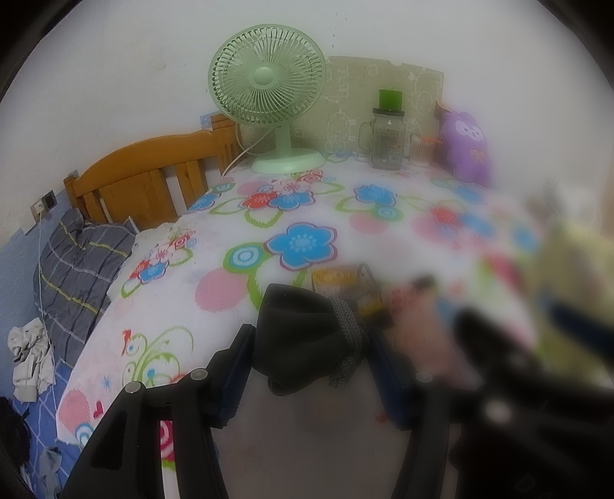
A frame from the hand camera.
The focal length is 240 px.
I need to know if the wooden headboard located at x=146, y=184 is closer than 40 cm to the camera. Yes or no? no
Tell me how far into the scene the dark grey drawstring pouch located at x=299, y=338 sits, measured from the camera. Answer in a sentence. Seen from the camera, the dark grey drawstring pouch located at x=299, y=338 lies at a depth of 9.8 cm.
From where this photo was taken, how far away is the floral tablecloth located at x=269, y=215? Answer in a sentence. The floral tablecloth located at x=269, y=215 lies at roughly 32.7 cm from the camera.
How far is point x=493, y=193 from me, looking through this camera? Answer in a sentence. The distance from the camera to point x=493, y=193 is 40.9 cm.
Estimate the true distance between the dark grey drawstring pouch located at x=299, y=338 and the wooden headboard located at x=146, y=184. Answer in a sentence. The segment joining the dark grey drawstring pouch located at x=299, y=338 and the wooden headboard located at x=146, y=184 has a length of 84.2 cm.
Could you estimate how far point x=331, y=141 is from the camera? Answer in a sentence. Relative to the camera, point x=331, y=141 sits at a depth of 57.5 cm.
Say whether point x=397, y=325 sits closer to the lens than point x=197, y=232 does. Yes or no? yes
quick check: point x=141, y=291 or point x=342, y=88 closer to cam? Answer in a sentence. Of the two, point x=141, y=291 and point x=342, y=88, the one nearest the camera is point x=141, y=291.
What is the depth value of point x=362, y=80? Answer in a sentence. The distance from the camera to point x=362, y=80 is 45.2 cm.
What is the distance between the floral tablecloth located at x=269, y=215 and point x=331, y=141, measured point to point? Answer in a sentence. The floral tablecloth located at x=269, y=215 and point x=331, y=141 sit about 38.5 cm from each other.
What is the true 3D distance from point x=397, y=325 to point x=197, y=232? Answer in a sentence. Measured point to point, point x=397, y=325 and point x=197, y=232 are 27.7 cm apart.
